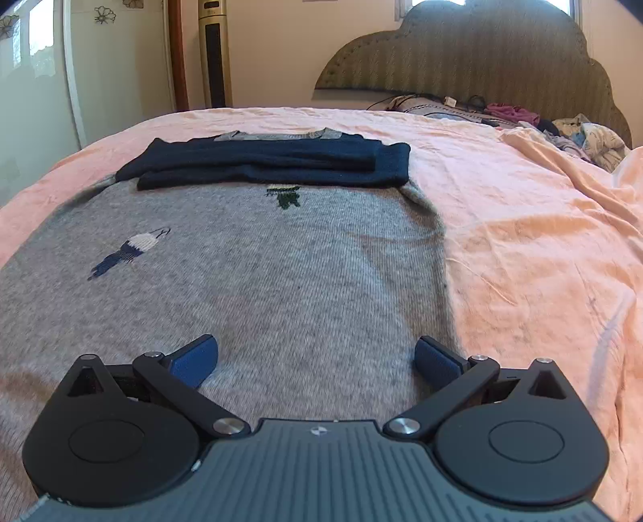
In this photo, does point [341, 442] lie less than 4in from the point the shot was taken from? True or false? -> true
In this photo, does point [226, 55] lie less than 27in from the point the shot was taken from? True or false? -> false
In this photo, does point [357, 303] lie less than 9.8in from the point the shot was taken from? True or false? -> true
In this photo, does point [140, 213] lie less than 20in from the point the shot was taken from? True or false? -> true
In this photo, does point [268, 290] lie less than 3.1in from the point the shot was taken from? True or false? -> false
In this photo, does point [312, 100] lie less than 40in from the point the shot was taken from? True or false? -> false
